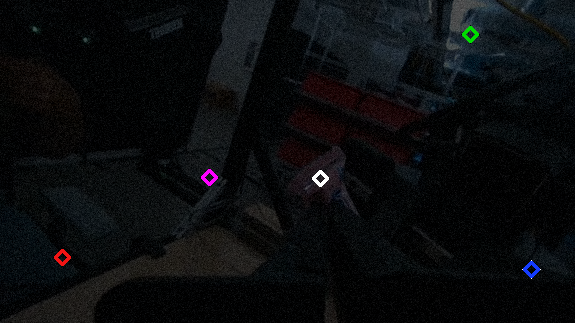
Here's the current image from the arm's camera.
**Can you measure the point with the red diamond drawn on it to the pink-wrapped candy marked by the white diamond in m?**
0.726

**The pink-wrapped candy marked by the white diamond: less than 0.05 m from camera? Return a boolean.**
false

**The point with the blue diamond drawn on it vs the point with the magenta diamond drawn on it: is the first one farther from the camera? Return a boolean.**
false

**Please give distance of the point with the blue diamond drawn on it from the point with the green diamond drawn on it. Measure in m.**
5.062

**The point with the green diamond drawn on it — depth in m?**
4.133

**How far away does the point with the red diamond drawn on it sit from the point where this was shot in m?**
0.610

